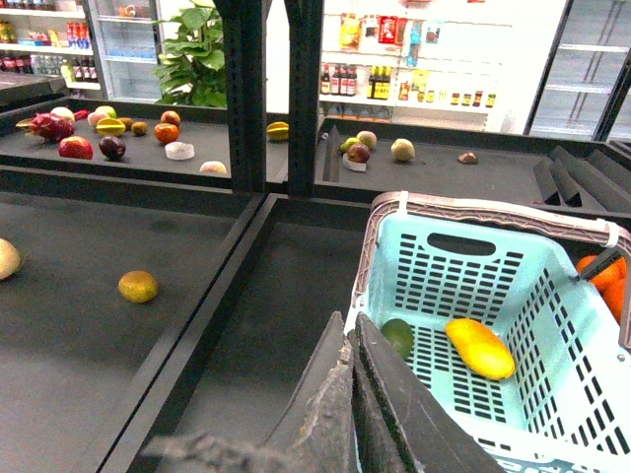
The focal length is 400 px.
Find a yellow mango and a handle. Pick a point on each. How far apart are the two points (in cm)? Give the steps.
Yellow mango: at (483, 352), depth: about 58.8 cm
Handle: at (605, 234), depth: about 40.6 cm
Difference in the image plane: about 18.1 cm
Depth difference = 58.8 - 40.6 = 18.2 cm
Distance = sqrt(difference in the image plane^2 + depth difference^2) = sqrt(18.1^2 + 18.2^2) = 25.7 cm
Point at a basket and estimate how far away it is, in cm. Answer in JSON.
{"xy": [430, 270], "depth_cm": 66.3}
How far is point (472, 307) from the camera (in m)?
0.673
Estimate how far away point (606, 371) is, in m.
0.407
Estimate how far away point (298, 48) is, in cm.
84.5
